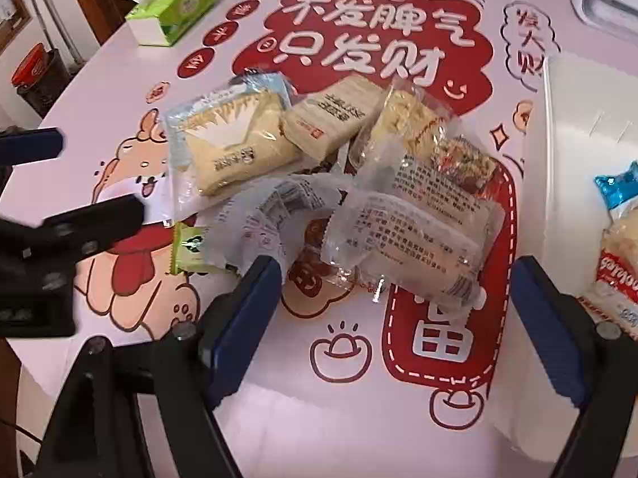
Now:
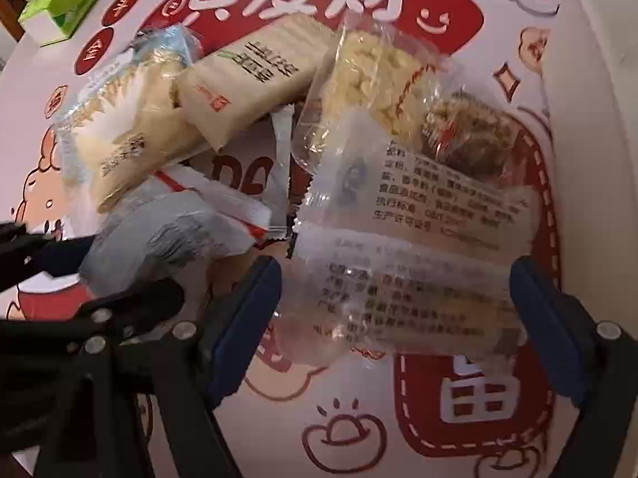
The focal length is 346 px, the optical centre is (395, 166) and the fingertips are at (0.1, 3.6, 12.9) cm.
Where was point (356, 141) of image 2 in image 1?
[388, 154]
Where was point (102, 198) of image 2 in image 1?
[210, 185]
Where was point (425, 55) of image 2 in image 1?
[441, 111]
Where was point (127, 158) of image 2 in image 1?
[238, 163]
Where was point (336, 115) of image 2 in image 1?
[379, 138]
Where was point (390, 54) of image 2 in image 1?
[418, 108]
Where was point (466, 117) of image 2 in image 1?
[459, 152]
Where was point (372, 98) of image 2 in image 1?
[402, 133]
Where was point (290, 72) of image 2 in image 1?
[359, 115]
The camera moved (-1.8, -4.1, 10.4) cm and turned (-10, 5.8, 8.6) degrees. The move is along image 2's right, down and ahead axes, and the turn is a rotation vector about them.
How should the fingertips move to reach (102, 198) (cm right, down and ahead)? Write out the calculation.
Match in image 1: (210, 185)
Lens distortion: too large to triangulate
Estimated depth ≈ 16.0 cm
Right of the camera ≈ -18.7 cm
Down from the camera ≈ 2.1 cm
Offset = (right, down, depth) - fingertips = (-18.7, 2.1, 16.0) - (0.1, 3.6, 12.9) = (-18.8, -1.5, 3.1) cm
Would closing now pinch that exact spot? no
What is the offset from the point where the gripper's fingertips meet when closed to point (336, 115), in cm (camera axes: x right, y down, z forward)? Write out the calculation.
Match in image 1: (379, 138)
Lens distortion: small
With the camera's turn undone = (379, 138) rotated by (10, -5.8, -8.6) degrees = (334, 81)
Parallax in y = 81 - 115 = -34 px
Pixels from centre = 81 - 166 = -85 px
Depth = (focal length · move down - pixels from centre · move ahead) / parallax = (346 · (-4.1) - (-85) · 10.4) / (-34) = (-1418.6 - (-884)) / (-34) = -534.6 / (-34) = 15.7 cm
Right of the camera = (x - centre x) · depth / focal length = (336 - 395) · 15.7 / 346 = -2.7 cm
Down from the camera = (y - centre y) · depth / focal length = (115 - 166) · 15.7 / 346 = -2.3 cm
Offset = (right, down, depth) - fingertips = (-2.7, -2.3, 15.7) - (0.1, 3.6, 12.9) = (-2.8, -5.9, 2.8) cm
Would closing now pinch that exact spot? no
